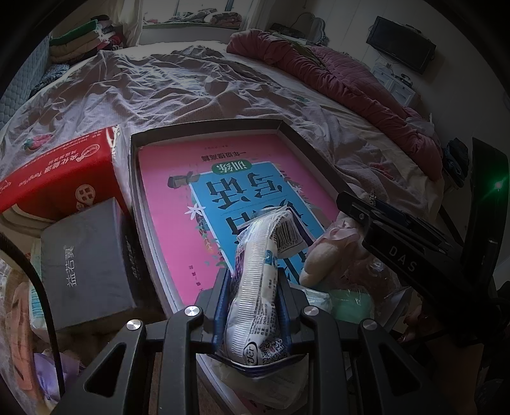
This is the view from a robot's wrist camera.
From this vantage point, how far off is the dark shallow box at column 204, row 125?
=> 22.7 cm
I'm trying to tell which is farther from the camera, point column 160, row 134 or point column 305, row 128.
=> Point column 305, row 128
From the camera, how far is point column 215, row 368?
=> 9.6 cm
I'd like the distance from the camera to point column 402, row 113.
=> 62.7 cm
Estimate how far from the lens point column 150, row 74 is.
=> 38.2 cm
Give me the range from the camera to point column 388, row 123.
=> 52.7 cm
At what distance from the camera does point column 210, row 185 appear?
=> 20.1 cm
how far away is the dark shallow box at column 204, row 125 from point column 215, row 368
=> 25.6 cm
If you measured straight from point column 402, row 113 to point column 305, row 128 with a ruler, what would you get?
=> 77.7 cm
